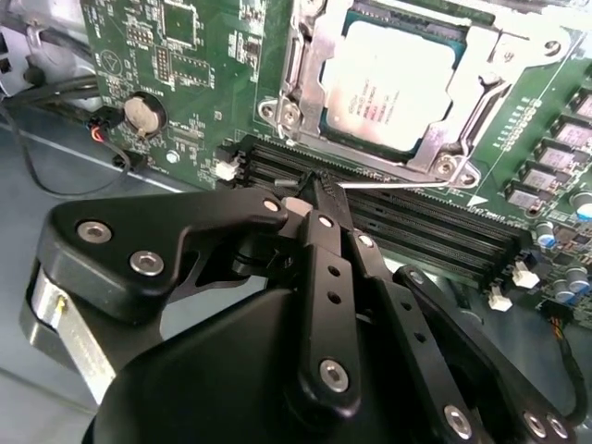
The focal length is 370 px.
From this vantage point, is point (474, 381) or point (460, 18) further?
point (460, 18)

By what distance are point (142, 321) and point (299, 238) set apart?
5.6 centimetres

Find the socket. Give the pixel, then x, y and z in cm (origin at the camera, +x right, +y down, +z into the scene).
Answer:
[462,121], at (6.5, -3.7, 14.0)

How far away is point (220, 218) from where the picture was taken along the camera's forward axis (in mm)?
99

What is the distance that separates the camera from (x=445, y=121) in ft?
0.464

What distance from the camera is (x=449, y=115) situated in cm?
14.0

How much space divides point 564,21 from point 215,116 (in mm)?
142

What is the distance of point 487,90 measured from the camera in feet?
0.428

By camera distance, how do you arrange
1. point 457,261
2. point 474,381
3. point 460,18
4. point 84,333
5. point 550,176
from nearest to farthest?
point 84,333 → point 474,381 → point 460,18 → point 550,176 → point 457,261

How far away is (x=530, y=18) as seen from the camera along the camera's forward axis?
116mm

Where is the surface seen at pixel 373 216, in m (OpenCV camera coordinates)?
(0.040, -0.001, 0.188)

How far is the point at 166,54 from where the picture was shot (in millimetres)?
169

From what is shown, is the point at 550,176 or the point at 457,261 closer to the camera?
the point at 550,176

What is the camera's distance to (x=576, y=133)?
12.9 cm

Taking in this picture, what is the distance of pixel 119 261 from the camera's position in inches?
2.82

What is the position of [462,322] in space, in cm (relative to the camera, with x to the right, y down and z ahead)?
(5.0, 3.1, 10.9)

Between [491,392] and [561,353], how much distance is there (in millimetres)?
123

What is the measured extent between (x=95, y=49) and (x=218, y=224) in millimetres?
143
